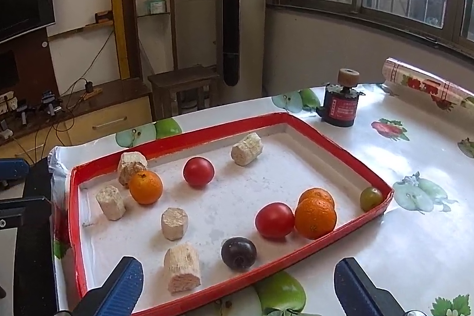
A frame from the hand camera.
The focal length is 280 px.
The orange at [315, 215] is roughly 3.5 cm across.
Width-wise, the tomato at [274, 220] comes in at 3.4 cm.
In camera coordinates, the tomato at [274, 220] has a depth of 23.6 cm.
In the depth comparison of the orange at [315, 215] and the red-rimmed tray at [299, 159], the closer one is the orange.
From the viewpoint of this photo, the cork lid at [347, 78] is 38.7 cm away.
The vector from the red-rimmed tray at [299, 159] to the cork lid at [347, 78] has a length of 16.3 cm.
